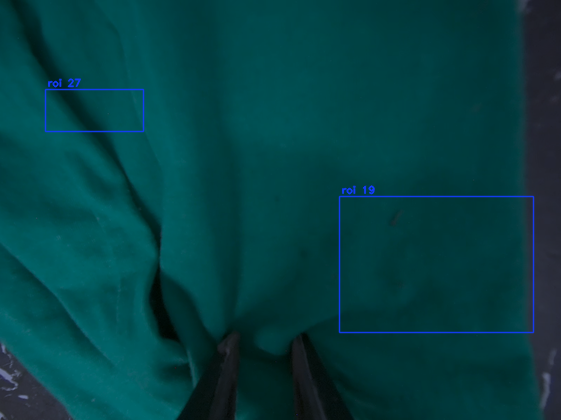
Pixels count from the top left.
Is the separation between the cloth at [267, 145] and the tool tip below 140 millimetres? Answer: yep
